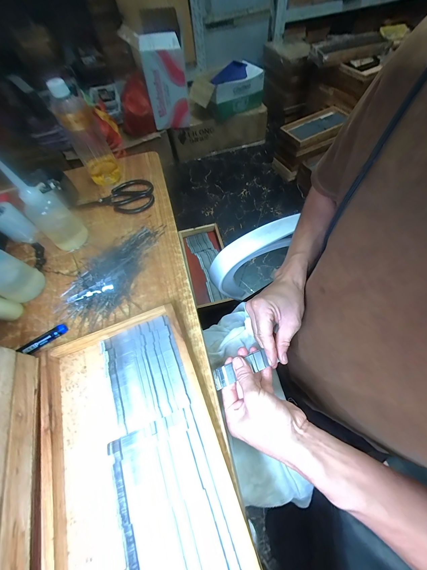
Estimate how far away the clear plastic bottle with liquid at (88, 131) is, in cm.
45.7
